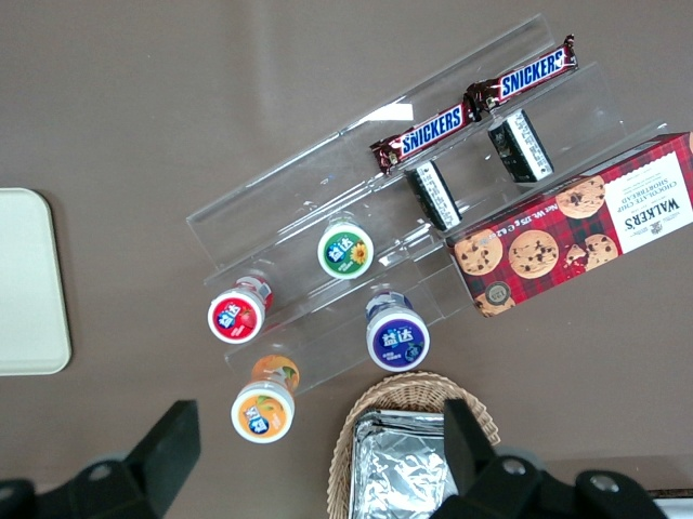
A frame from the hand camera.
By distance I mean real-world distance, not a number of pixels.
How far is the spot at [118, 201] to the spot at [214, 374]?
27 cm
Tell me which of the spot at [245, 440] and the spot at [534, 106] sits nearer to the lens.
the spot at [534, 106]
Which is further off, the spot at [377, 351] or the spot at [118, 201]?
the spot at [118, 201]
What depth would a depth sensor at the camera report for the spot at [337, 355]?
55 cm
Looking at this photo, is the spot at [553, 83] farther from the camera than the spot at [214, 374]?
no
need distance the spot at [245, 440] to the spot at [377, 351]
36 cm
